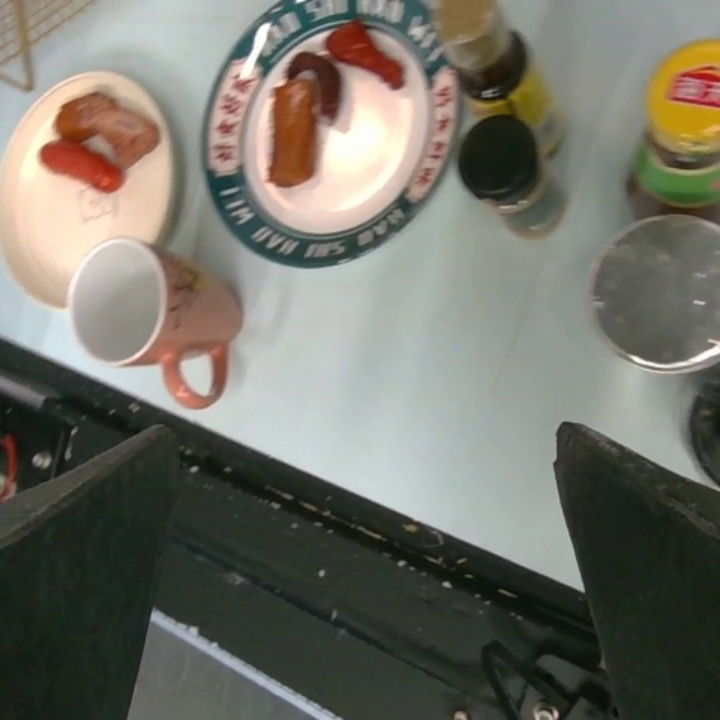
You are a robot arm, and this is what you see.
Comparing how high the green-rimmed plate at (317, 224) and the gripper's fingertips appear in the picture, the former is higher.
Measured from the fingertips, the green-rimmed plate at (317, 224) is 33.0 centimeters away.
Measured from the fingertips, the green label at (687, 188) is 16.8 centimeters away.
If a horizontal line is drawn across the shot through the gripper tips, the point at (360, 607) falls below it.
